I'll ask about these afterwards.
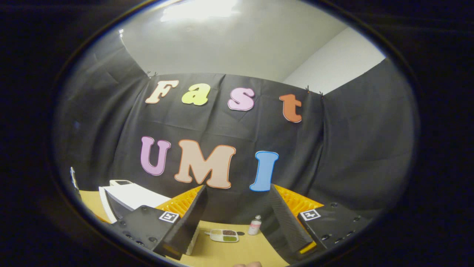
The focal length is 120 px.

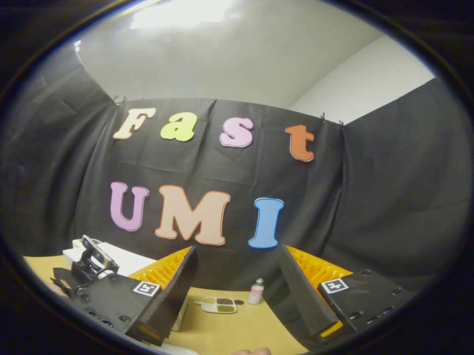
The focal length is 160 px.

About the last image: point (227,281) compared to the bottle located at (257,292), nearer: The bottle located at (257,292)
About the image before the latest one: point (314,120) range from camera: 837 mm
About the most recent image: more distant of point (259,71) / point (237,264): Point (259,71)
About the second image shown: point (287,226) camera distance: 822 mm
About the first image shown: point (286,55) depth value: 1154 mm
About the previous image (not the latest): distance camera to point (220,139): 779 mm
